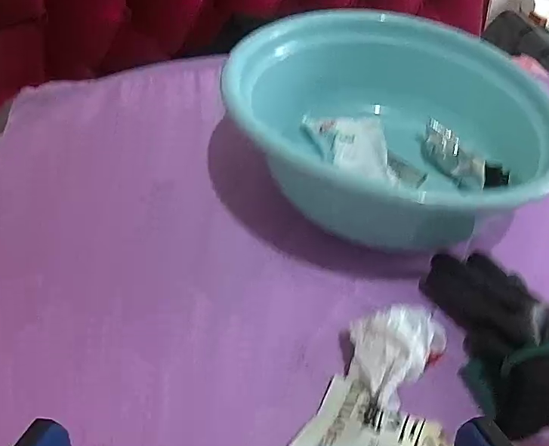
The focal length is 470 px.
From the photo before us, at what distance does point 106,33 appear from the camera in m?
0.969

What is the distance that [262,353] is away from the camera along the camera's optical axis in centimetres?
28.1

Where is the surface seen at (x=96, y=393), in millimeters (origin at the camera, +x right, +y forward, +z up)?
(-110, 256, -102)

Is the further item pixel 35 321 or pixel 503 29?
pixel 503 29

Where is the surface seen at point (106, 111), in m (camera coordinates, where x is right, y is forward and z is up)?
(-0.172, 0.455, 0.121)

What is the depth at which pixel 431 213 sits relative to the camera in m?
0.267

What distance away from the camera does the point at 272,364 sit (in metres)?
0.276

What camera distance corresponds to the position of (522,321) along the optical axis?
9.98 inches

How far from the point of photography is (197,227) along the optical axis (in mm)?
351

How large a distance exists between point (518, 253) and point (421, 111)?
0.174 m

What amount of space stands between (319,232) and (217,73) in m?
0.258

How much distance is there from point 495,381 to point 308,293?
0.452 ft

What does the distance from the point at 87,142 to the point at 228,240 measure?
0.618ft

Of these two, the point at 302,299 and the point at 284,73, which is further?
the point at 284,73

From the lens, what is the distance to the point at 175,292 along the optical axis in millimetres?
309

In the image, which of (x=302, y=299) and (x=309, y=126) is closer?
(x=302, y=299)

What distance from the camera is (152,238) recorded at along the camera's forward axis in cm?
34.1
